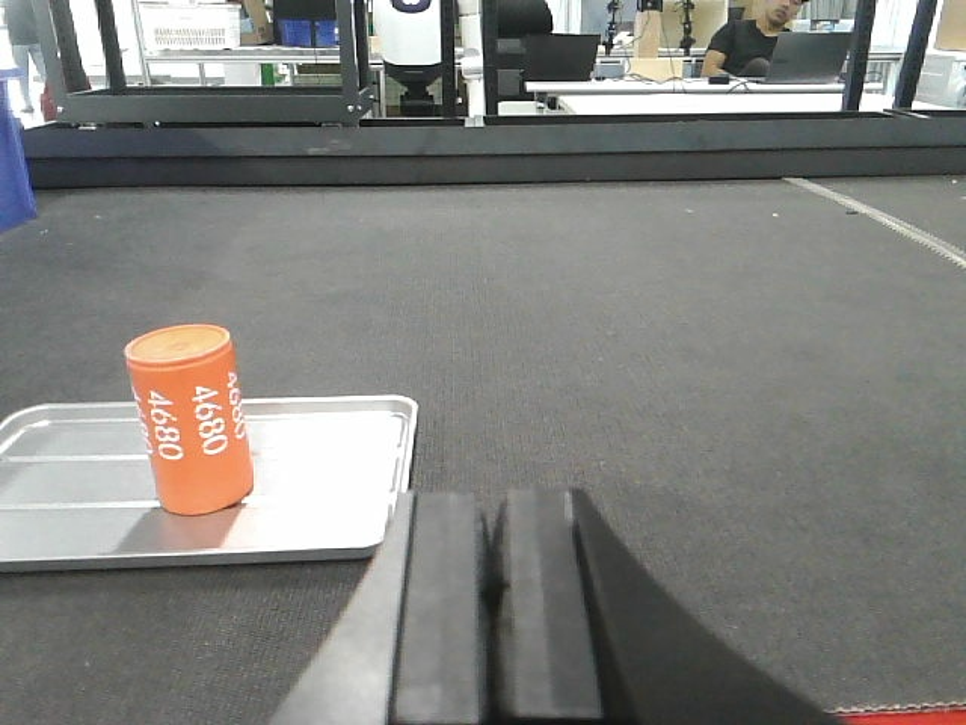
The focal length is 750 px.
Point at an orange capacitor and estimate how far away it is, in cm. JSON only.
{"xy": [183, 370], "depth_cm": 33.4}
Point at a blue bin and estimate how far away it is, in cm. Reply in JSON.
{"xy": [24, 210], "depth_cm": 87.7}
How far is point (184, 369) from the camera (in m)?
0.334
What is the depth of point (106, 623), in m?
0.295
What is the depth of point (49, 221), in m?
0.892
